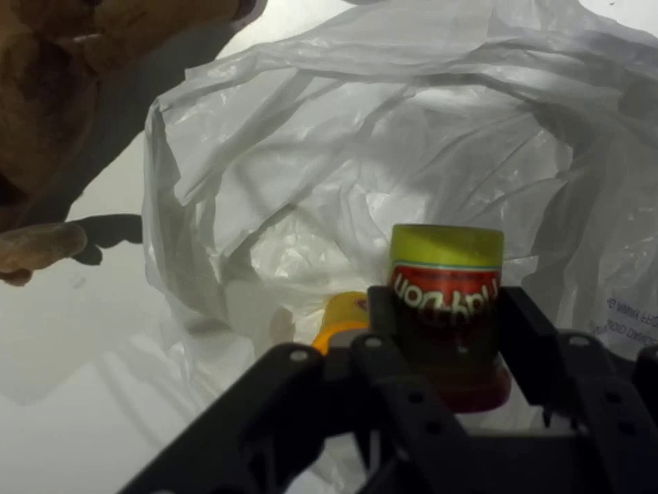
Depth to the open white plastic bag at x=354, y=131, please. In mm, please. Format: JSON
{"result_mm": 253}

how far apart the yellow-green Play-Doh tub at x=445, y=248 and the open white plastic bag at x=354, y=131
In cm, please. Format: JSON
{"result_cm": 12.2}

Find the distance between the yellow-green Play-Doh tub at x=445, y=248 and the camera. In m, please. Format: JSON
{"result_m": 0.149}

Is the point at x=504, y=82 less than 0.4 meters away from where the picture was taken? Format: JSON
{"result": true}

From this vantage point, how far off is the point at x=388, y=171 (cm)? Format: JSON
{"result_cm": 28.7}

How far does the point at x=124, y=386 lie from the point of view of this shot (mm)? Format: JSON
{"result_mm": 355}

